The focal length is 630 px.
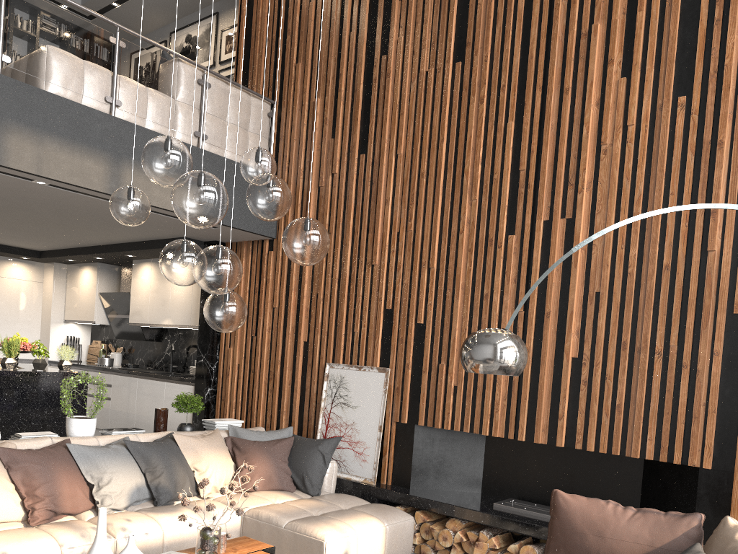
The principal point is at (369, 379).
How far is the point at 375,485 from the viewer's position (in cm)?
532

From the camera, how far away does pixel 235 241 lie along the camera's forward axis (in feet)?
21.8

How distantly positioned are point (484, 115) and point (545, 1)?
0.85 metres

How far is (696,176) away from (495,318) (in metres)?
1.59

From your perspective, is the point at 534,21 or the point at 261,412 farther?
the point at 261,412

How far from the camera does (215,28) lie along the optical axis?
7720mm

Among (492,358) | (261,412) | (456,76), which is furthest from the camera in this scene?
(261,412)

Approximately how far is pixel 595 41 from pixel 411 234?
1.88 m

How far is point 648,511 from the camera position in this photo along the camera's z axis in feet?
10.6

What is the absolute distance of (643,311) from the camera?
4.14m

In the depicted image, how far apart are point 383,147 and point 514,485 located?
10.1 ft

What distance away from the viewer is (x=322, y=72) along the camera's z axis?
19.6 ft

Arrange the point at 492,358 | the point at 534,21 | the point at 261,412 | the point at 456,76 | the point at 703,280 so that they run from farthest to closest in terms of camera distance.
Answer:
the point at 261,412
the point at 456,76
the point at 534,21
the point at 703,280
the point at 492,358

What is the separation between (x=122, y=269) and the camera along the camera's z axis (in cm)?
852

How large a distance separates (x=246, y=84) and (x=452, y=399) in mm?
4147

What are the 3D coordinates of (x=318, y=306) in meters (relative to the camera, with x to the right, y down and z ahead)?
(-0.48, -0.69, 5.91)

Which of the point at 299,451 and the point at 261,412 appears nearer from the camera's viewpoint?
the point at 299,451

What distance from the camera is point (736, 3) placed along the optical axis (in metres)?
3.81

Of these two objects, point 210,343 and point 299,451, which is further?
point 210,343

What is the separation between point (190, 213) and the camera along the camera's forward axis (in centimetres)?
257

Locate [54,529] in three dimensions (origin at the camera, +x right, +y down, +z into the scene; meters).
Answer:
(-1.84, 0.87, 3.68)

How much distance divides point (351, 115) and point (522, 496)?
3.69 m

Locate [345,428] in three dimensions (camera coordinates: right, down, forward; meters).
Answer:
(-0.21, 0.43, 5.60)
